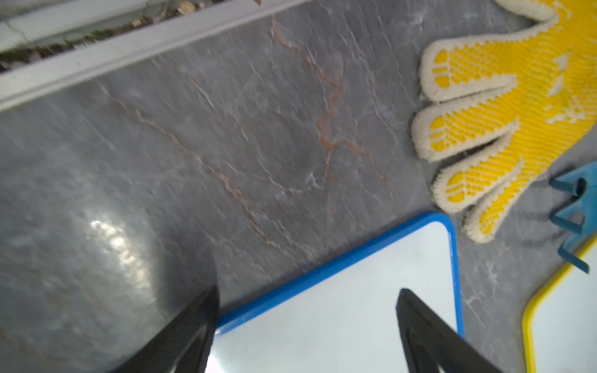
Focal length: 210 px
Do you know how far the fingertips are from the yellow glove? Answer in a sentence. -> The gap is 0.204 metres.
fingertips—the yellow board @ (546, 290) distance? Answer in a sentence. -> It's 0.266 metres.
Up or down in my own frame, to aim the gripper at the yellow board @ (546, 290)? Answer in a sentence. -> Move the gripper down.
